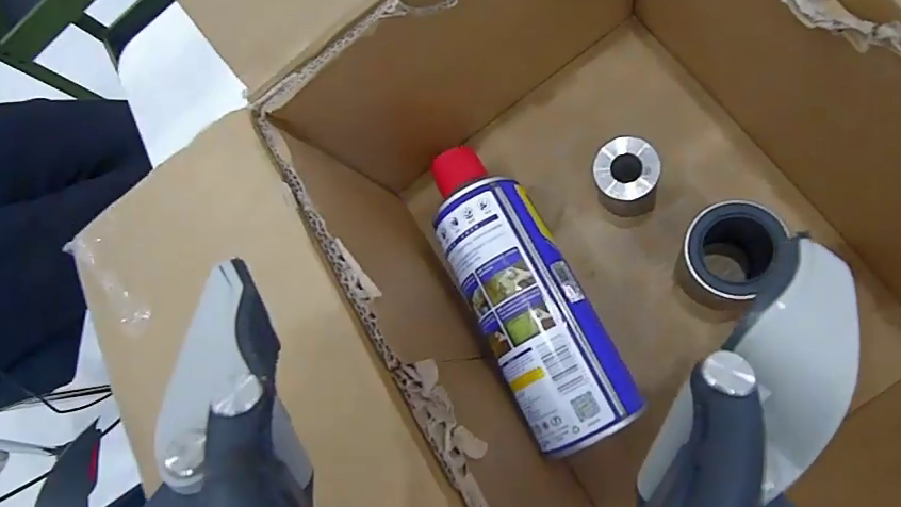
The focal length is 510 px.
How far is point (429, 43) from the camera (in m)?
0.273
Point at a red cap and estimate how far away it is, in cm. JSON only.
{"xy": [456, 167], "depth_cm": 32.3}
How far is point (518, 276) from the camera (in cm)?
28.4
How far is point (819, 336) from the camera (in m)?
0.079
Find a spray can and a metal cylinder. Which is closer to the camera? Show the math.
Spray can: pixel (564, 371), depth ≈ 26.7 cm
Metal cylinder: pixel (626, 167), depth ≈ 30.3 cm
Compare the depths: 26.7 < 30.3
Answer: spray can
